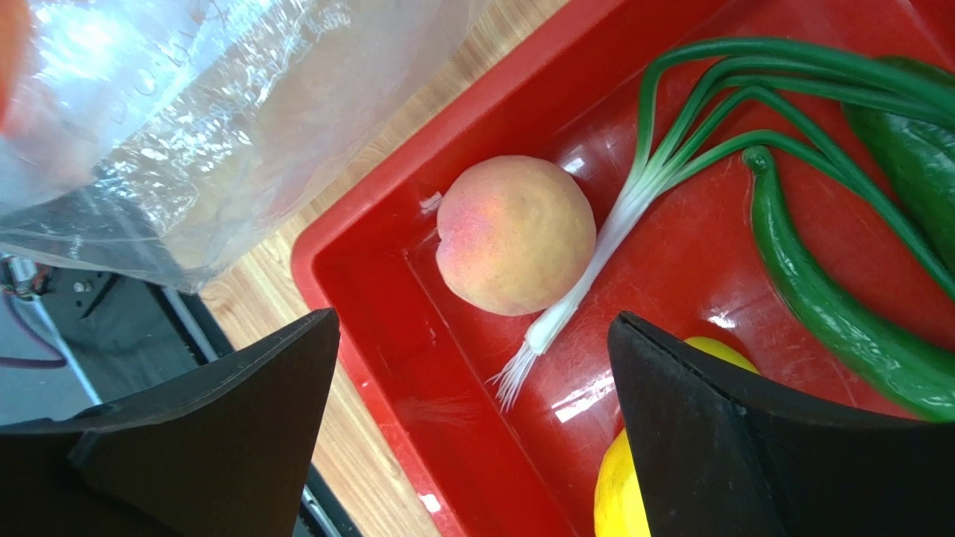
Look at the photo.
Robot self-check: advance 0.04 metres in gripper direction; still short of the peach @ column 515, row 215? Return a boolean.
true
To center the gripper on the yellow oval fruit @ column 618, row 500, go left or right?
Right.
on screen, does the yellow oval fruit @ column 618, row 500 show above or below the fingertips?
Below.
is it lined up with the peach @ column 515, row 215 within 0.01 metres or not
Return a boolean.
false
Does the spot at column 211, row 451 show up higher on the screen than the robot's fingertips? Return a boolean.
False.
